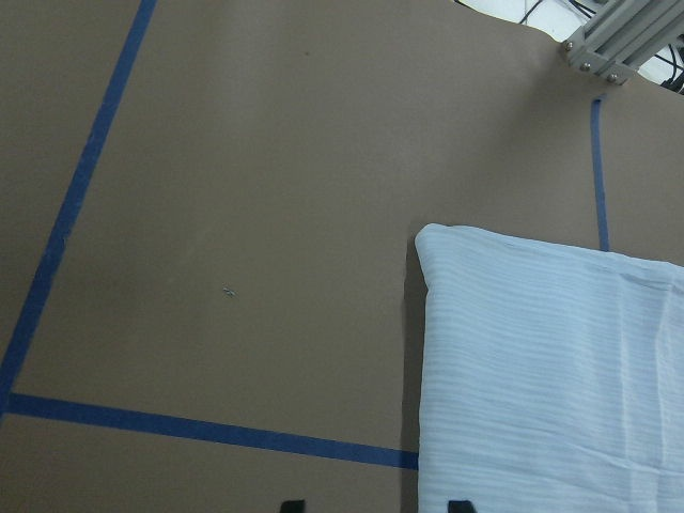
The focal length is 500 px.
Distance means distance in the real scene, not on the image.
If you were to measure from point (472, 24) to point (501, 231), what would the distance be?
209 millimetres

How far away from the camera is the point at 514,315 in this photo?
36.9 cm

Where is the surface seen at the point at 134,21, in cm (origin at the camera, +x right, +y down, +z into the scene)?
(-14.8, -16.8, 35.1)

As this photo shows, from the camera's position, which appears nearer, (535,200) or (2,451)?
(2,451)

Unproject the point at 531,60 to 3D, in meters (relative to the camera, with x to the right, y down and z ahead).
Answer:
(0.179, -0.189, 0.470)

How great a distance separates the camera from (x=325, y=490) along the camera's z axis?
28.7cm

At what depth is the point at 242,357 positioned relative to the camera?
0.298m

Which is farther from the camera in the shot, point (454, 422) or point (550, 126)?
point (550, 126)

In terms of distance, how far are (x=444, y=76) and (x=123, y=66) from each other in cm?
25.5

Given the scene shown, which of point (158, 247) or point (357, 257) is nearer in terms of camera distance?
point (158, 247)

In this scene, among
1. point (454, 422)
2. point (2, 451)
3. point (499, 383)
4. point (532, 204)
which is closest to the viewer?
point (2, 451)

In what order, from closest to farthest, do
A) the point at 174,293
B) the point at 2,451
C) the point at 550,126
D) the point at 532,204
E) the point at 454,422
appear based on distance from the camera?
the point at 2,451, the point at 174,293, the point at 454,422, the point at 532,204, the point at 550,126

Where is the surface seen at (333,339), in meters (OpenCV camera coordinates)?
(-0.005, 0.051, 0.319)

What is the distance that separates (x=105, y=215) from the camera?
0.986 ft

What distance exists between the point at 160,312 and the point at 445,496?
7.95 inches

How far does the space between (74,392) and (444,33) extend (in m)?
0.403

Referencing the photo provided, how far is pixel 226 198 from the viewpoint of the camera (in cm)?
32.9

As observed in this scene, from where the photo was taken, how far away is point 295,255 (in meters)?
0.330

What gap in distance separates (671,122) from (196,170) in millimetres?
478

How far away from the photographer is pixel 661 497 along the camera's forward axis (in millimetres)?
353

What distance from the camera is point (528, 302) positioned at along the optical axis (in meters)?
0.377

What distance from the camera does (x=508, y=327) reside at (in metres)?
0.364

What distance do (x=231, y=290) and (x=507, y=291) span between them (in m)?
0.204
